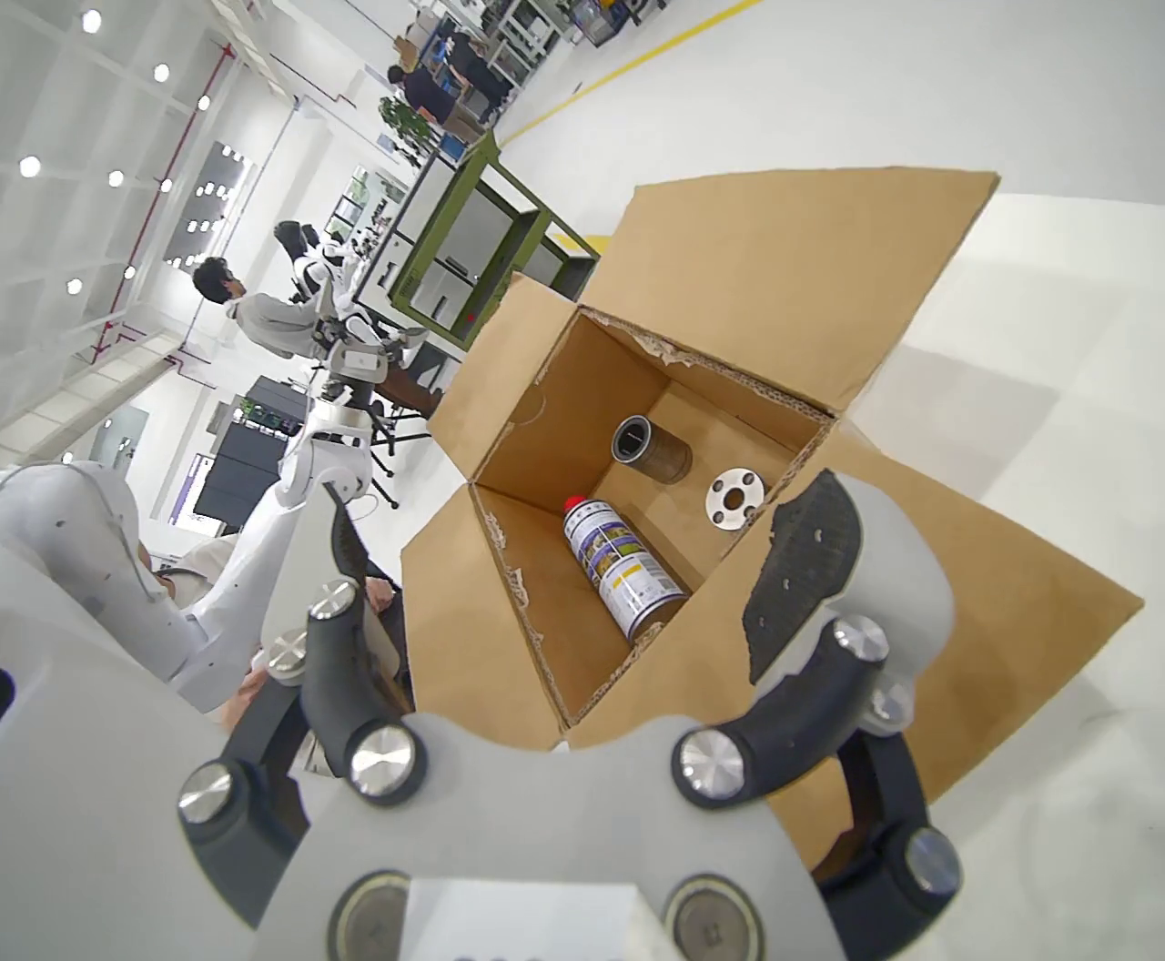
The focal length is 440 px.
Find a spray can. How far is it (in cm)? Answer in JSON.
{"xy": [620, 567], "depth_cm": 39.7}
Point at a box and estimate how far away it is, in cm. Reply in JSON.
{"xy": [783, 264], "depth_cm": 23.9}
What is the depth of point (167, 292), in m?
5.357
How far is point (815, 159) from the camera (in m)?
1.282
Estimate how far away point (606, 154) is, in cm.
266.6
